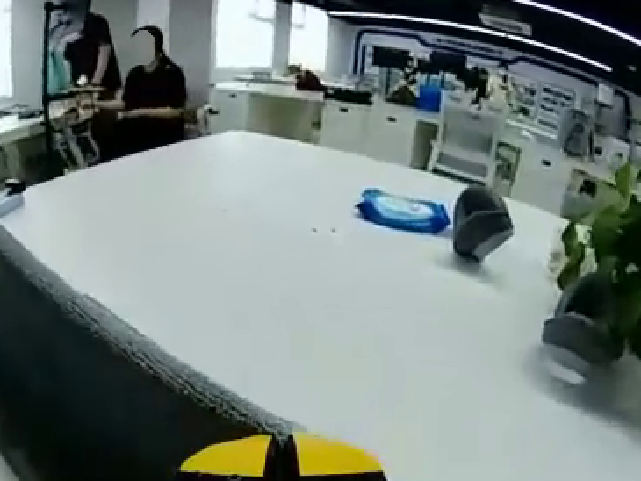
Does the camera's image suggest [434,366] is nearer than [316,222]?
Yes

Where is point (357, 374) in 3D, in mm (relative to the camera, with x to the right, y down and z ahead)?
(38, 130, 344)

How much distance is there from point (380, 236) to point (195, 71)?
4.422 m

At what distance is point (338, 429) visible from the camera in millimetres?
283

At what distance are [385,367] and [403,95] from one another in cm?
359.8

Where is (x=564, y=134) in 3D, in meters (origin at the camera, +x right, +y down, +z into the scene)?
(2.207, -0.974, 2.700)

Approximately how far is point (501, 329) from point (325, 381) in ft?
0.832

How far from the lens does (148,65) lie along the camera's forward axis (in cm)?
201.8

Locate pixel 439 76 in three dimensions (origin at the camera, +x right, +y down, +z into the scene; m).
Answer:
(1.948, -2.603, 5.282)

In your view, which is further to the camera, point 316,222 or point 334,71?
point 334,71

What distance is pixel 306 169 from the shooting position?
95.2 cm

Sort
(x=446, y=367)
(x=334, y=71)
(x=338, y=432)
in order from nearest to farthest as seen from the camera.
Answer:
1. (x=338, y=432)
2. (x=446, y=367)
3. (x=334, y=71)

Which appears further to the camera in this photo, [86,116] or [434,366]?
[86,116]

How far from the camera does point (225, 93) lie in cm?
332.5

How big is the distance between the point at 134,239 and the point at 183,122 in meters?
2.024

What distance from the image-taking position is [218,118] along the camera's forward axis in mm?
3444

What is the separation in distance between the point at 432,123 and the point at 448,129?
20.5cm

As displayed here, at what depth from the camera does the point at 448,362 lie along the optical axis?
1.218ft

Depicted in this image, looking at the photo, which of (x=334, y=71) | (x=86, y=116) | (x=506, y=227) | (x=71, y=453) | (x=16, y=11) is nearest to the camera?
(x=71, y=453)

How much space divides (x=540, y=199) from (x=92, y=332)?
2.804 m

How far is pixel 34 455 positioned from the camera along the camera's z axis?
19.1 cm

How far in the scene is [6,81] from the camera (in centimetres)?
286.4

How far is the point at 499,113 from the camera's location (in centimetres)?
260.9
